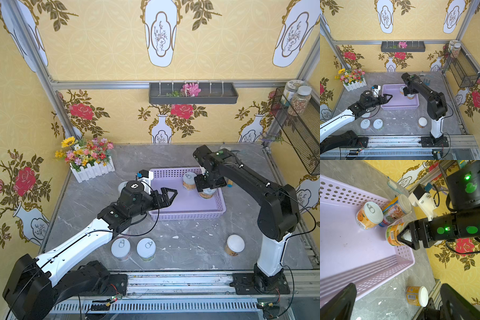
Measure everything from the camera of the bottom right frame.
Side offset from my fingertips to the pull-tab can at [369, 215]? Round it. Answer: Left: 9 centimeters
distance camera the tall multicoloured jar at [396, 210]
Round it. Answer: ~32 centimeters
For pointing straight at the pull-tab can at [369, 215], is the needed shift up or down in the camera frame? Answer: Up
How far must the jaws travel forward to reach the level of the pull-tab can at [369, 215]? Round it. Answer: ~22 centimeters
